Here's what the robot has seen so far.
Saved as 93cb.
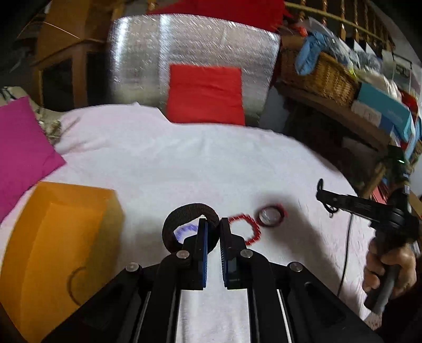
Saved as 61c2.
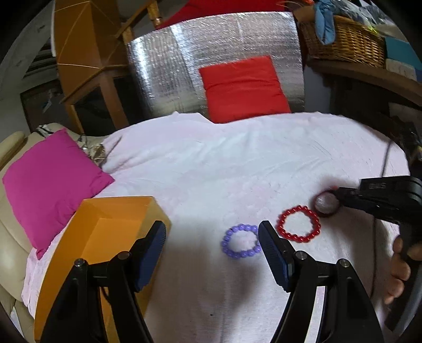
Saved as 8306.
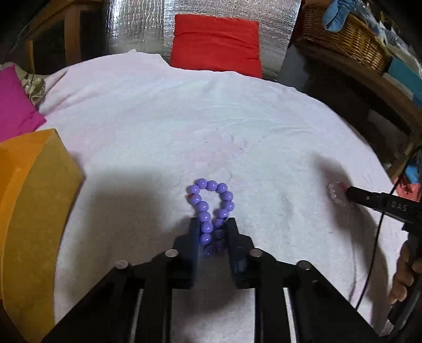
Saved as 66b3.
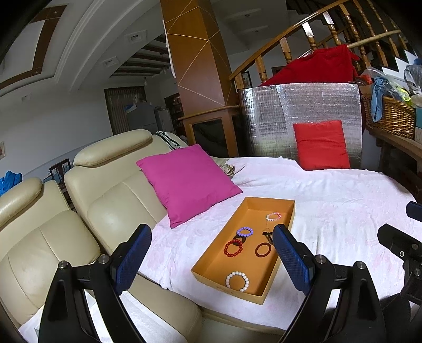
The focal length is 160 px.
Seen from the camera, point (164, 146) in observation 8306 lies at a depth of 6.9 in.
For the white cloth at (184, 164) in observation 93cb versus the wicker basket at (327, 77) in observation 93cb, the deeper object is the wicker basket.
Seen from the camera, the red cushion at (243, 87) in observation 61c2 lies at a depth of 26.6 in.
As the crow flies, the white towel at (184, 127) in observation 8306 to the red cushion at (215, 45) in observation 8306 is 22.7 in.
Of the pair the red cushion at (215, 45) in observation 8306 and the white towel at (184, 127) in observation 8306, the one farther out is the red cushion.
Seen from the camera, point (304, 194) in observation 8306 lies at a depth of 6.1 in.
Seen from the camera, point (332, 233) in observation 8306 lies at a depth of 5.1 in.
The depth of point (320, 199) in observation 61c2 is 8.4 in.
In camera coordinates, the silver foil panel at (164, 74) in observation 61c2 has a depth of 30.4 in.
